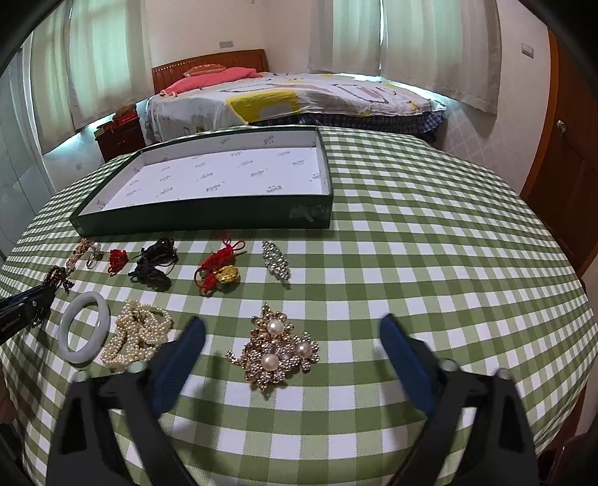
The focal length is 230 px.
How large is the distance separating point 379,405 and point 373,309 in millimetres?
65

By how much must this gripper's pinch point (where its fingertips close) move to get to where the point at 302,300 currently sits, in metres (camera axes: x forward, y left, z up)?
(0.023, -0.006, 0.007)

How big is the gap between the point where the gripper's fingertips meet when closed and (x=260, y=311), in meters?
0.028

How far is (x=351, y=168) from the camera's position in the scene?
0.288 meters

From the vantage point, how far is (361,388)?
10.9cm

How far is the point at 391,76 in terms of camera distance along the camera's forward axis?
3.811 feet

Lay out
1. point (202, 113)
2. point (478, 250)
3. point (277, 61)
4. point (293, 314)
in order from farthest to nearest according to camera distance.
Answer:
point (277, 61) → point (202, 113) → point (478, 250) → point (293, 314)

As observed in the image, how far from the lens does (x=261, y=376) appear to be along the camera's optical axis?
0.352 feet

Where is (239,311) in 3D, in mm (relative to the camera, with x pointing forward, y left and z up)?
(147, 35, -37)

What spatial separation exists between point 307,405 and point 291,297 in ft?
0.240

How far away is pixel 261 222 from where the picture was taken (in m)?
0.198

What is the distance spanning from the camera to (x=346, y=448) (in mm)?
85

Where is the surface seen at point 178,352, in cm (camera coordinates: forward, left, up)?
(7.6, 4.4, -3.7)

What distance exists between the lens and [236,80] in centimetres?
161.6

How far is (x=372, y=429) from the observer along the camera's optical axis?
91 millimetres

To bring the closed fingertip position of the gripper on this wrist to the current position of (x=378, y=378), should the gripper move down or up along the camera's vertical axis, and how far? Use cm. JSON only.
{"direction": "down", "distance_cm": 3.3}

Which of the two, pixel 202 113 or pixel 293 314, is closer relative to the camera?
pixel 293 314

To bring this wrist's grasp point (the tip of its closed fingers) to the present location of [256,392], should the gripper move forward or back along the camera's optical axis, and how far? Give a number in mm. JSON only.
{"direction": "back", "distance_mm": 19}

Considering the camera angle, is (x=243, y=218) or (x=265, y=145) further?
(x=265, y=145)

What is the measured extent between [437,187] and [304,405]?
30.6 centimetres

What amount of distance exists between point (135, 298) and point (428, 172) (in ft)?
1.326

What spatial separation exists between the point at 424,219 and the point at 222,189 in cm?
22.9

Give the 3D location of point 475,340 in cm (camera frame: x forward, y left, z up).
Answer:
(11.7, -13.3, -6.0)

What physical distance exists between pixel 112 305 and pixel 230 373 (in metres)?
0.122

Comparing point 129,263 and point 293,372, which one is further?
point 129,263

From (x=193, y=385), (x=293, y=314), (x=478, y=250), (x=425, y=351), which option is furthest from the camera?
(x=478, y=250)

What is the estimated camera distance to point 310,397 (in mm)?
107
